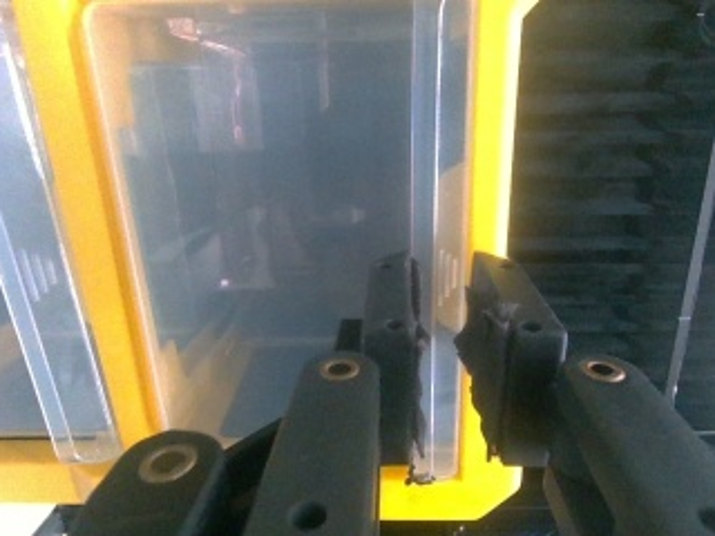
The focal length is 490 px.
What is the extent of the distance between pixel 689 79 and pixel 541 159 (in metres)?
0.60

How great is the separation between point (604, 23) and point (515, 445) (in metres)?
2.01

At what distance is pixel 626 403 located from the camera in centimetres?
6.1

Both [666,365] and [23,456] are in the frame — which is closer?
[23,456]

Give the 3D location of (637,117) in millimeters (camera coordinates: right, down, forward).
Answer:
(1064, -573, 1758)

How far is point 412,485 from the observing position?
11.4cm

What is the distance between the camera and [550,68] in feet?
5.63

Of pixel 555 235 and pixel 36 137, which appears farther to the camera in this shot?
pixel 555 235

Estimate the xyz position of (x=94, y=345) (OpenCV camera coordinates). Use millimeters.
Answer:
(-67, 20, 130)

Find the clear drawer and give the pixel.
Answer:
(253, 224)

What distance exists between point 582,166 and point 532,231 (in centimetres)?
31.3

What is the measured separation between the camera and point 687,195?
1.84 m

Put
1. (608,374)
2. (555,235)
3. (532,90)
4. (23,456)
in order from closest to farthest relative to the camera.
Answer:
(608,374) → (23,456) → (532,90) → (555,235)

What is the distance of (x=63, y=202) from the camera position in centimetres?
11.8

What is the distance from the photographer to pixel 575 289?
2.03m

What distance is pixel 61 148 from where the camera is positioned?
113 millimetres

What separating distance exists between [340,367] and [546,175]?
196.8 centimetres

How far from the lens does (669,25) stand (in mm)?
1642
